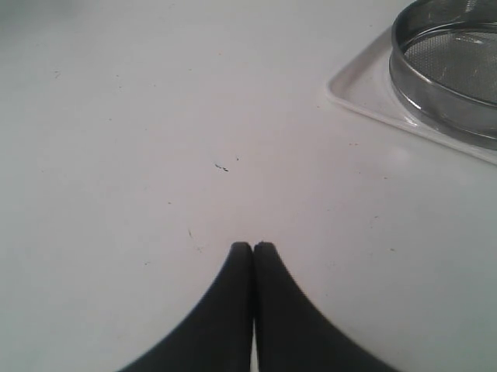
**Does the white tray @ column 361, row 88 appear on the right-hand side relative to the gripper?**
yep

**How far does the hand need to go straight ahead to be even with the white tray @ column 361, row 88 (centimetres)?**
29.2 centimetres

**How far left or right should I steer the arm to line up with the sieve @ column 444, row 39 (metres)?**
right 0.217 metres

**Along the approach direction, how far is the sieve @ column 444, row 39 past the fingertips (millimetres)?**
350 millimetres

